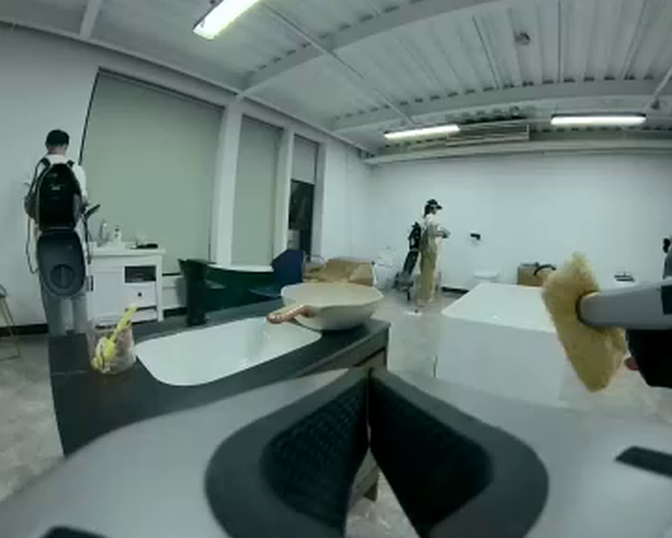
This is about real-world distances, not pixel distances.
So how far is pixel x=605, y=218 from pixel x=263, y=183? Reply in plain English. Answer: Around 5.39 metres.
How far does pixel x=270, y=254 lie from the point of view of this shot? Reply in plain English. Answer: About 4.35 metres.
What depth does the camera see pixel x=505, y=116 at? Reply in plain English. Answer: Approximately 3.39 metres.
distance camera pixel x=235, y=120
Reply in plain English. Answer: The depth is 3.38 metres.
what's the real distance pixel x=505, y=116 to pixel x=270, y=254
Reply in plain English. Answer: Roughly 4.23 metres in a straight line.
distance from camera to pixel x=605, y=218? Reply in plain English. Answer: About 3.19 metres from the camera.
